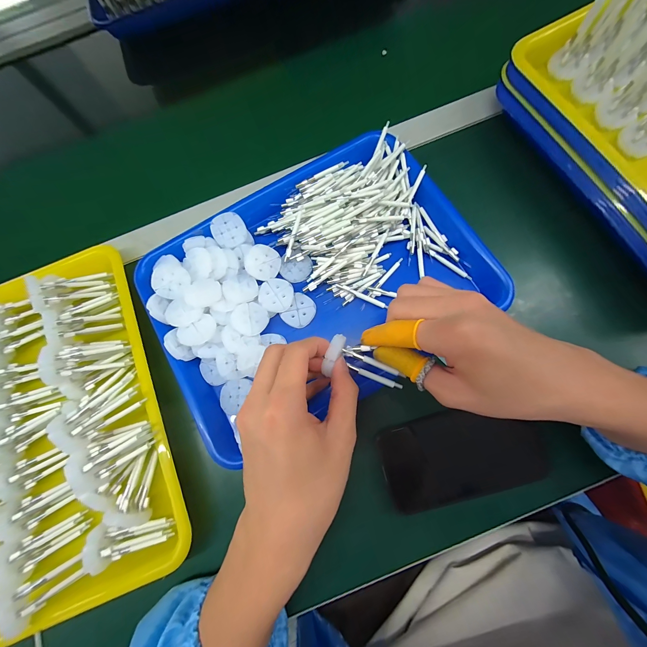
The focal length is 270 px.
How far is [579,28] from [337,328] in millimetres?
385

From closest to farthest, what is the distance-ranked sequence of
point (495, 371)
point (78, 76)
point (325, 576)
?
point (495, 371) → point (325, 576) → point (78, 76)

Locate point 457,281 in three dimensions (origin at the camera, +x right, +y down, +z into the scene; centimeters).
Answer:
(14.3, -4.6, 29.5)

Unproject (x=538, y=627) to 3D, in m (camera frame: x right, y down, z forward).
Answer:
(0.185, 0.262, 0.236)

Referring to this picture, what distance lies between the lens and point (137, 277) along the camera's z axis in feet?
0.934

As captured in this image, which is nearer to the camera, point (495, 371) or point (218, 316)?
point (495, 371)

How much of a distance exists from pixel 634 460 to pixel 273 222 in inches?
14.61

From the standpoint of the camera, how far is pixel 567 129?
0.274 meters

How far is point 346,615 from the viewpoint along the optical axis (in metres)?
0.308

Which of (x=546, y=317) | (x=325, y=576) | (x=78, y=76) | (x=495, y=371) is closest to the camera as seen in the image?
(x=495, y=371)

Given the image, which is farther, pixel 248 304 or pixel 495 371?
pixel 248 304

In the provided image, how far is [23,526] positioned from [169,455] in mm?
147

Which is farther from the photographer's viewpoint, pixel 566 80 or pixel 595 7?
pixel 566 80

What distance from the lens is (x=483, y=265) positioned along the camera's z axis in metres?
0.282

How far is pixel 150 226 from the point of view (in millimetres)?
345

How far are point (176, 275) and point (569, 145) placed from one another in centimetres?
41.9

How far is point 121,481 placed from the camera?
261 millimetres

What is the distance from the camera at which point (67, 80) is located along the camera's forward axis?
4.231 ft

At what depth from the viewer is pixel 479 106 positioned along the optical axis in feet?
1.178

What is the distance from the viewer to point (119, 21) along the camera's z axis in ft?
1.268

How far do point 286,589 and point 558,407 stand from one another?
0.198 m

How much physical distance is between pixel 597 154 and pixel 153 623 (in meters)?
0.558

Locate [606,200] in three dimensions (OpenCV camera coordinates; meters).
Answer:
(0.277, -0.120, 0.268)
